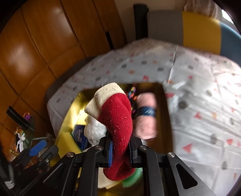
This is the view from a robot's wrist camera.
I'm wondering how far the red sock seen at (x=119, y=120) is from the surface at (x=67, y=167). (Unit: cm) 6.8 cm
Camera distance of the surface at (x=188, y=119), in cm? 19.3 cm
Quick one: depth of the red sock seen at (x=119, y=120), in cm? 9.6 cm
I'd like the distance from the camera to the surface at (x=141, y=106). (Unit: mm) 213 mm
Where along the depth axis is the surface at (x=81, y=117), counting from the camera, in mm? 298 mm
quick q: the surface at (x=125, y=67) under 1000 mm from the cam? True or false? true
